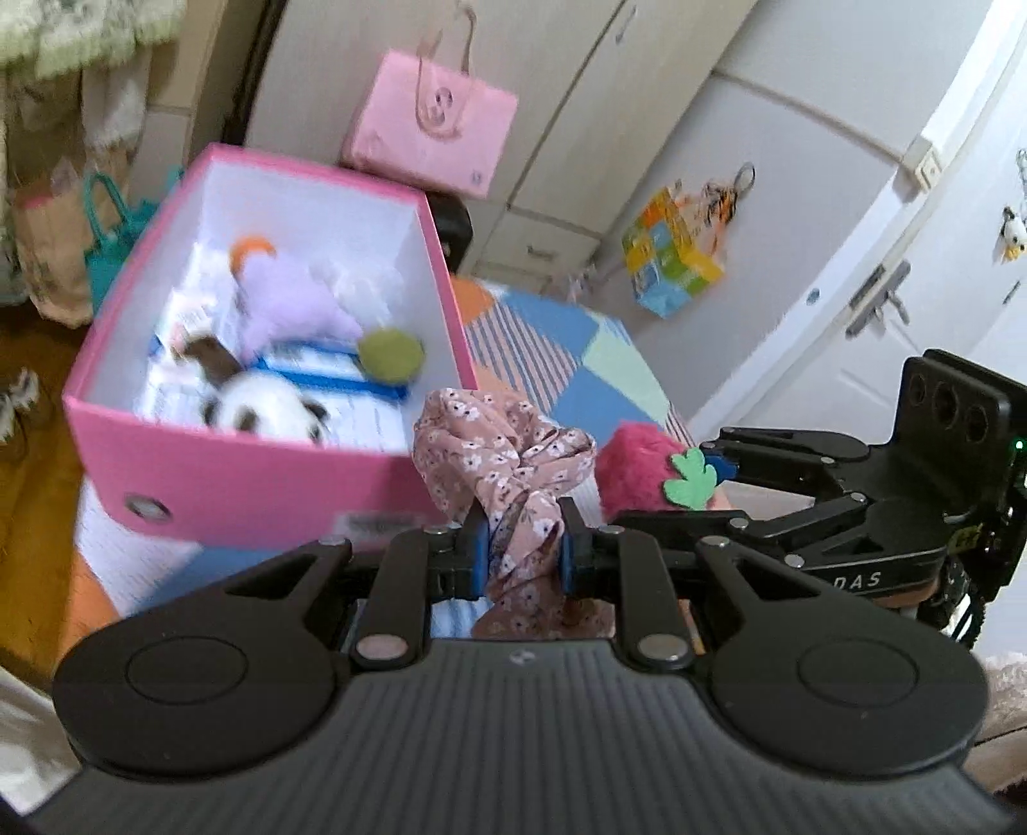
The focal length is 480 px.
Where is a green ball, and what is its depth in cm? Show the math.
Position in the image: (391, 352)
Opposite edges: (381, 382), (399, 329)
Size in the image = sqrt((399 - 381)^2 + (382 - 329)^2) = 56 px
Actual size ≈ 4.1 cm
Distance = focal length * actual size / size in the image = 480 * 4.1 / 56 = 35.1 cm
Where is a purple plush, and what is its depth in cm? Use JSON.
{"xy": [289, 308], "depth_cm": 31.0}
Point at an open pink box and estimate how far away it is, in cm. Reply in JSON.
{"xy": [257, 488], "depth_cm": 19.3}
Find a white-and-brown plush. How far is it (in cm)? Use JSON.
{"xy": [263, 404], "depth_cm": 22.4}
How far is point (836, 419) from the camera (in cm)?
115.5
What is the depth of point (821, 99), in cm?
77.3
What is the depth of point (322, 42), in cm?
73.8
